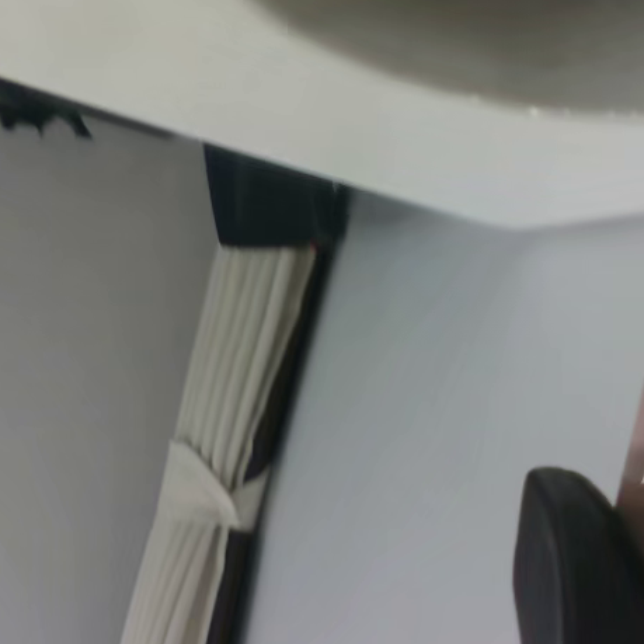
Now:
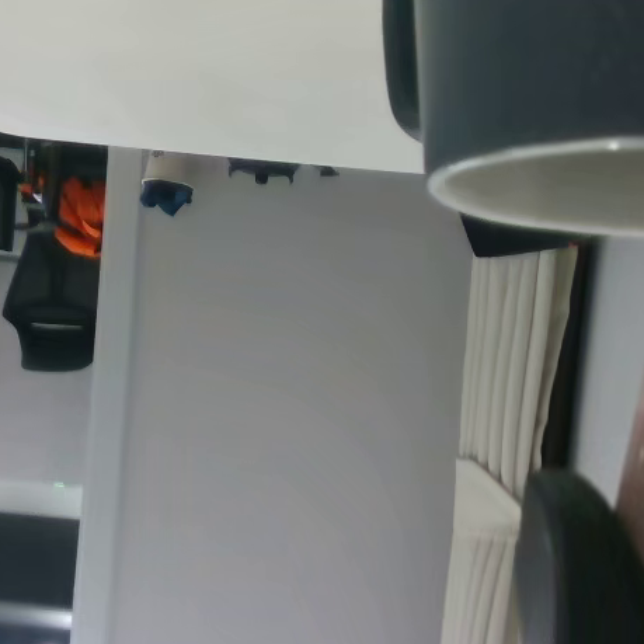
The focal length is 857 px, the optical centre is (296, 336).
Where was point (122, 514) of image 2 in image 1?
out of view
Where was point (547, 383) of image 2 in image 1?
[269, 376]
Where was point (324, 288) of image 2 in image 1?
[61, 252]
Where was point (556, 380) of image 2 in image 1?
[277, 375]
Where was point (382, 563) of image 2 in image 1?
[79, 544]
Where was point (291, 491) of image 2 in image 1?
out of view
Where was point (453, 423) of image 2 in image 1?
[175, 408]
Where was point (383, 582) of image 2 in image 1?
[77, 564]
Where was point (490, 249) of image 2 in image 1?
[235, 238]
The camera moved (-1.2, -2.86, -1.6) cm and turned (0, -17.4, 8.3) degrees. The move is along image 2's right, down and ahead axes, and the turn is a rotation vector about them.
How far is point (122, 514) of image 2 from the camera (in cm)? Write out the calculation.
Match in image 1: out of view, so can't triangulate
Depth ~ 152.7 cm
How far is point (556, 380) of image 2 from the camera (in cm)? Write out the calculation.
Match in image 1: (277, 375)
Lens distortion: small
Without the rotation = (277, 375) rotated by (0, 17.4, -8.3) degrees = (549, 360)
Disparity in y = 360 - 380 = -20 px
Pixels from centre = 360 - 336 = 24 px
Depth = (focal length * move down - pixels from centre * move ahead) / disparity = (857 * (-2.86) - 24 * (-1.6)) / (-20) = (-2451.02 - (-38.4)) / (-20) = -2412.62 / (-20) = 120.6 cm
